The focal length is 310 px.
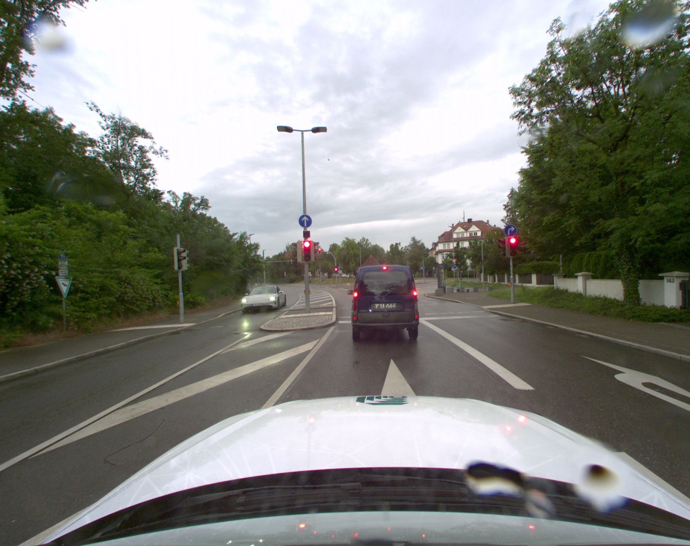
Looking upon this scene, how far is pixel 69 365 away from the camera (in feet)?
24.4

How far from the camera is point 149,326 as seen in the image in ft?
45.2

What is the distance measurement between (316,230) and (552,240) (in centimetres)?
1088

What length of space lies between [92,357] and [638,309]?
1452cm

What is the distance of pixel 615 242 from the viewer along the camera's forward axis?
8.11 metres

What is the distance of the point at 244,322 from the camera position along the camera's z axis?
41.8 feet

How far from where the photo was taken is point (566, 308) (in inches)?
437

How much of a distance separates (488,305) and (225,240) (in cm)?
2252

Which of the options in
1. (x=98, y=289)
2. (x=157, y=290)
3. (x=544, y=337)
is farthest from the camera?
(x=157, y=290)

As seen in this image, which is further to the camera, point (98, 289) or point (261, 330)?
point (98, 289)

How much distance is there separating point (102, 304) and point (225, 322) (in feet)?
16.2

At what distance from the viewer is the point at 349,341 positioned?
7511 millimetres

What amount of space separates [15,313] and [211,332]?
559 cm

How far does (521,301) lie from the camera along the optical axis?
14530 mm

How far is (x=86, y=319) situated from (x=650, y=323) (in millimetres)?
18352

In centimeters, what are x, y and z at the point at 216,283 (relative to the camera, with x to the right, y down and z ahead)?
(-944, 79, 2456)

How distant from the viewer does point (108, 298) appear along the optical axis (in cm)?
1373

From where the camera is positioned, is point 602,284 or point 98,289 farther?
point 98,289

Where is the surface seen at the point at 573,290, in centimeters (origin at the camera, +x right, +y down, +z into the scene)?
(999, 72, 1262)

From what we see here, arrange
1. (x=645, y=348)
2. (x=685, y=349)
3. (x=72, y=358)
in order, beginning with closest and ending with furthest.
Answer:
1. (x=685, y=349)
2. (x=645, y=348)
3. (x=72, y=358)

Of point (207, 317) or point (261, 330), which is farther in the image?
point (207, 317)

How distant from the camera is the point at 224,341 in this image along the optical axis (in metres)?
8.95

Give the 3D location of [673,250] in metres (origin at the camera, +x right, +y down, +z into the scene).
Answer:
(9.60, -0.66, 8.15)
